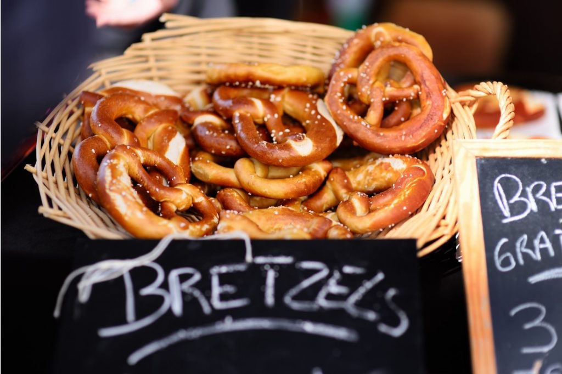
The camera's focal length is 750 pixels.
the depth at the dark brown pretzel at pixel (380, 179)? Roughly is fine.
Answer: about 718 mm
How long is it, the second chalkboard sign at pixel (246, 310)? Roughly is fine.
Answer: about 265 mm
Which is farther out, the wicker basket or the second chalkboard sign at pixel (246, 310)?
Answer: the wicker basket
Range to the twisted pretzel knot at pixel (262, 176)? Roughly is fine.
Answer: about 727 mm
